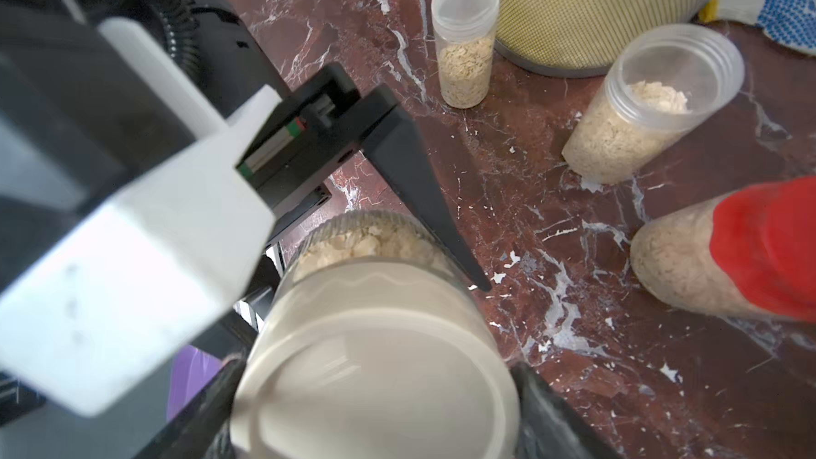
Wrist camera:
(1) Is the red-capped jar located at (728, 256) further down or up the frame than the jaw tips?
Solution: In the frame, the red-capped jar located at (728, 256) appears further up.
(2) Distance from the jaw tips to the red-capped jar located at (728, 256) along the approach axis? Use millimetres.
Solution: 80 millimetres forward.
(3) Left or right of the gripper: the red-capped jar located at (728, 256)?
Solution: Right for the red-capped jar located at (728, 256).
